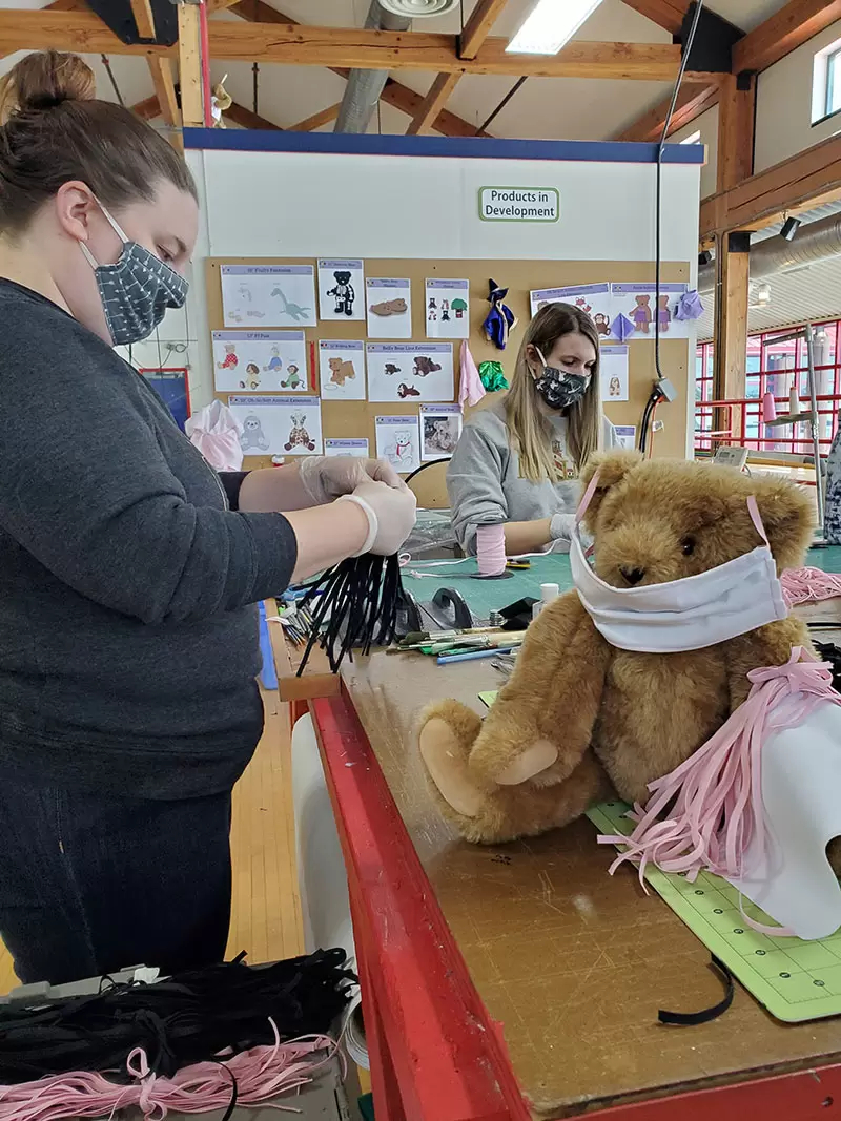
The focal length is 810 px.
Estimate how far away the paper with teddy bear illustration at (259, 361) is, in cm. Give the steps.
Edge pixels: (212, 361), (307, 361)
Physical size ~ 36.5 cm
Apparent size = 307 - 212 = 95 px
Distance = focal length * physical size / apparent size = 810 * 36.5 / 95 = 311.2 cm
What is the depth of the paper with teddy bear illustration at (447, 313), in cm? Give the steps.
Edge pixels: (447, 278), (447, 340)
Physical size ~ 24.4 cm
Apparent size = 340 - 278 = 62 px
Distance = focal length * physical size / apparent size = 810 * 24.4 / 62 = 318.8 cm
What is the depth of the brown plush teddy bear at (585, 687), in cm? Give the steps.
Edge pixels: (726, 466), (477, 843)
Physical size ~ 34.7 cm
Apparent size = sqrt((726 - 477)**2 + (843 - 466)**2) = 452 px
Distance = focal length * physical size / apparent size = 810 * 34.7 / 452 = 62.2 cm
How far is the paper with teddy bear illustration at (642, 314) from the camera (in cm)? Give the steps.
Edge pixels: (610, 320), (695, 320)
Physical size ~ 35.0 cm
Apparent size = 695 - 610 = 85 px
Distance = focal length * physical size / apparent size = 810 * 35.0 / 85 = 333.5 cm
